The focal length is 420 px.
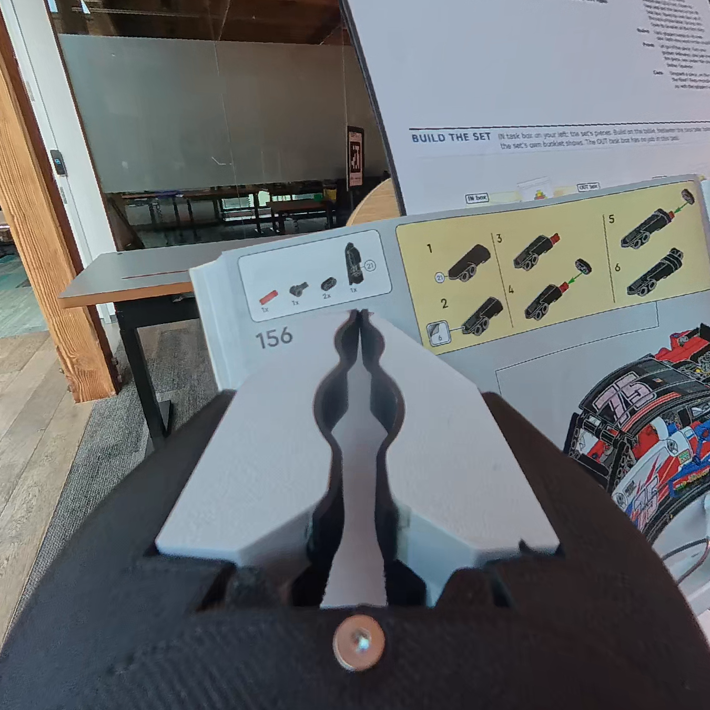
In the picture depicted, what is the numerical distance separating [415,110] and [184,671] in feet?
0.678

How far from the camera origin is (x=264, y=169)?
11.053 ft

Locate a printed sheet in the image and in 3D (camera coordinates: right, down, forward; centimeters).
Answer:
(513, 29), at (8.3, -16.9, 21.7)

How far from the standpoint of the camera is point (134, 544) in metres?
0.066

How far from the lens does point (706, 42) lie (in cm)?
27.5

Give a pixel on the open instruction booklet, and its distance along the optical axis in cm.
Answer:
(540, 373), 18.5 cm

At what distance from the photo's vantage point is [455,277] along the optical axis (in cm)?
17.4

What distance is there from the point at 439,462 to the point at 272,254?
4.34 inches

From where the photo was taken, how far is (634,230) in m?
0.198

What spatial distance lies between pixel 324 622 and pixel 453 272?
0.479 feet

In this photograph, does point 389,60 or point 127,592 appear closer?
point 127,592

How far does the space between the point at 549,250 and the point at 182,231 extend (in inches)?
142.81

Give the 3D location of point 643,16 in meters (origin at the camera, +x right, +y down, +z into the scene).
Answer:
(0.180, -0.210, 0.258)

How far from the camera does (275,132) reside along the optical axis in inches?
129.56

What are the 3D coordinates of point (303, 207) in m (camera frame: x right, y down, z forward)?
(-0.427, -1.252, 3.598)

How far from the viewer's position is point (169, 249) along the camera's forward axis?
5.963 ft

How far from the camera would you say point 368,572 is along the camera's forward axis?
0.158m
